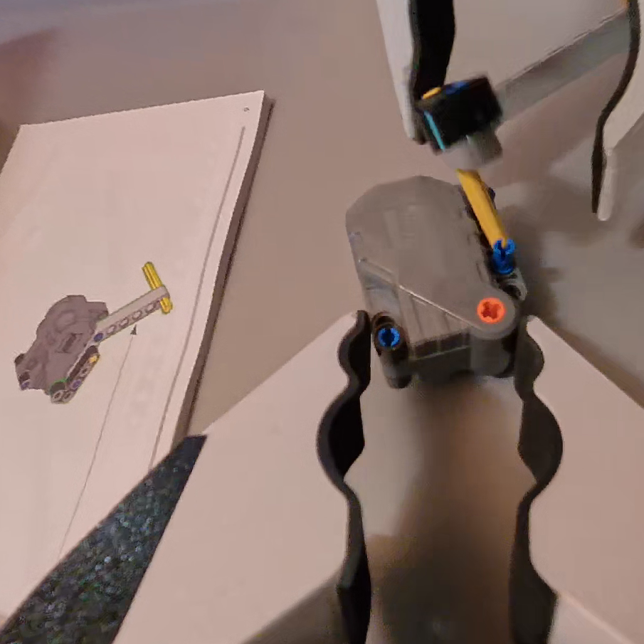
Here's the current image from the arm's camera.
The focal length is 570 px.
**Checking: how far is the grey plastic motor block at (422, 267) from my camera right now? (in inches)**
It's about 5.4 in away.

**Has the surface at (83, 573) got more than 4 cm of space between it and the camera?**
yes

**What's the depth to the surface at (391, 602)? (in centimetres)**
The surface at (391, 602) sits about 13.9 cm away.

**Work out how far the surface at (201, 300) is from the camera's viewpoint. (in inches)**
8.1 in.

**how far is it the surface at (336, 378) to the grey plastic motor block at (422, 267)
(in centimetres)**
approx 4.1 cm

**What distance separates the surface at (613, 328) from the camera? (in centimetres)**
Maybe 13.9 cm.

